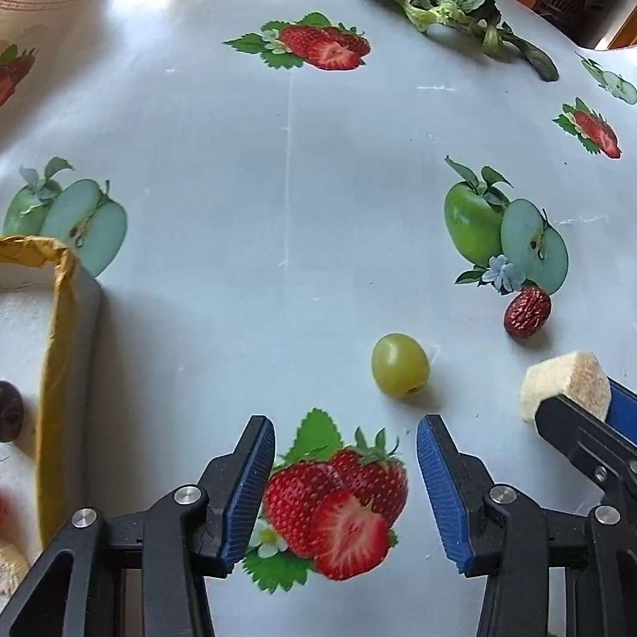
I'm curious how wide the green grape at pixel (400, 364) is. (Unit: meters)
roughly 0.023m
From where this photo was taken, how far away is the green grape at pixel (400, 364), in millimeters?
roughly 145mm
